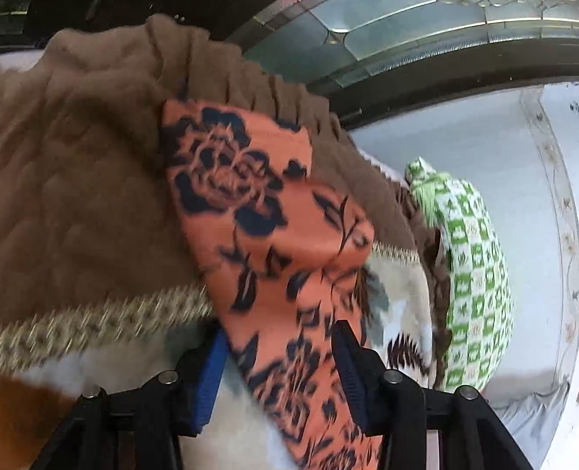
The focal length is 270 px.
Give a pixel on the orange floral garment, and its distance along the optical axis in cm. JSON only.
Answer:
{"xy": [263, 219], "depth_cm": 12.2}

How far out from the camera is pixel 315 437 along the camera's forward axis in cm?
14.5

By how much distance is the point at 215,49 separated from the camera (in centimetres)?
11.1

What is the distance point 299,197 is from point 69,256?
113mm

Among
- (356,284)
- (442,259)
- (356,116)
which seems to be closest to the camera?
(356,284)

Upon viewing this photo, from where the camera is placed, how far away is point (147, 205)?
0.287 ft

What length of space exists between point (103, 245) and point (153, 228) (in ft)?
0.066

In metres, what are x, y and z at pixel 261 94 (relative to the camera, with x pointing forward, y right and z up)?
(0.149, -0.016, 0.088)

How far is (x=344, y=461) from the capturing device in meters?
0.173

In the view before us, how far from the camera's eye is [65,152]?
0.063 meters

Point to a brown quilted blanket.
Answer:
[55, 167]

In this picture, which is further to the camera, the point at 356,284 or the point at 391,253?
the point at 391,253

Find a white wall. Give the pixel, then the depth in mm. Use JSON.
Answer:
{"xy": [497, 156], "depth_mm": 677}

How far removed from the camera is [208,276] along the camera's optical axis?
10.1 centimetres

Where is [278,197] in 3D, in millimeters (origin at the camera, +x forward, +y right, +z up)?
(133, -5, 19)

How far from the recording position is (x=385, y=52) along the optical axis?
525mm

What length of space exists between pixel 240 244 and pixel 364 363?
0.225 feet

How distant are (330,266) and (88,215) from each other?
0.130 metres

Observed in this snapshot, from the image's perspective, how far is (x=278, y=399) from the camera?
0.122 meters
